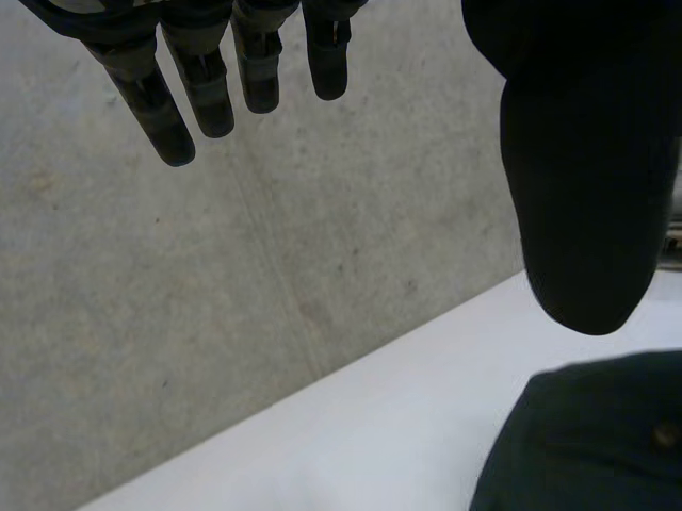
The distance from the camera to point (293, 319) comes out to 661 mm.
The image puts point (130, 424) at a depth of 564 mm.
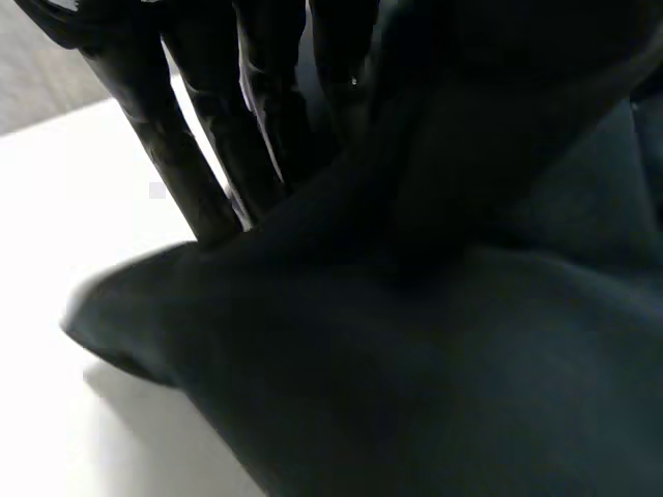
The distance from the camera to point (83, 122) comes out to 496 mm.
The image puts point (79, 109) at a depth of 543 mm.
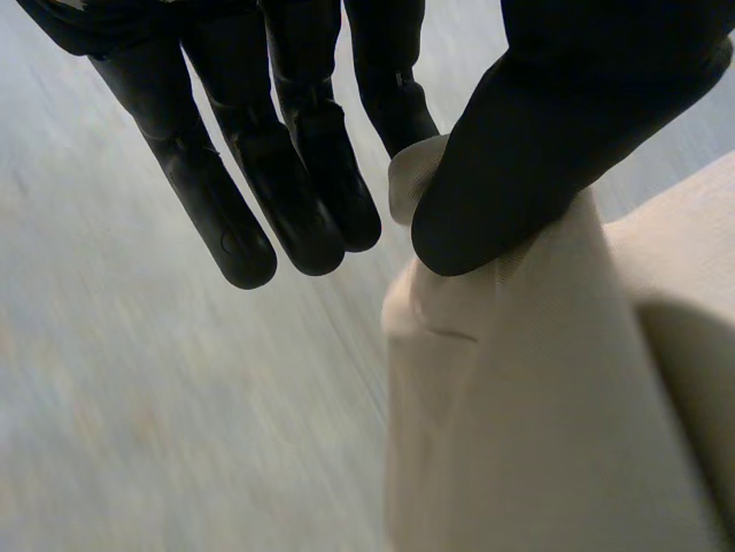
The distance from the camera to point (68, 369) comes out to 500 mm.
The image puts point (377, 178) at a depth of 659 mm.
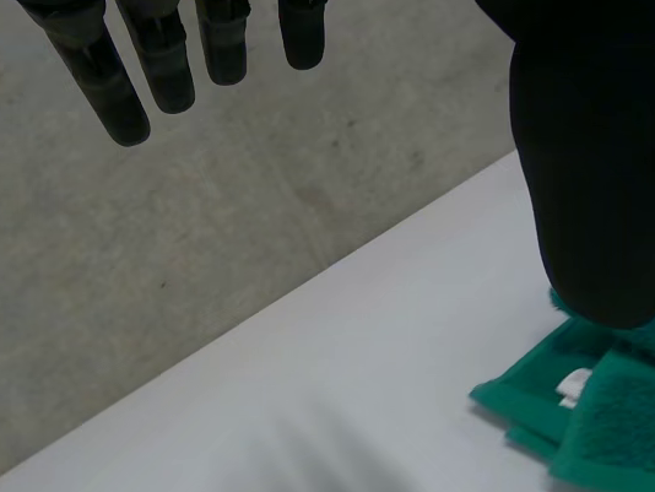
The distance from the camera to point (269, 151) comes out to 669 mm.
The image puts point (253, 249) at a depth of 668 mm.
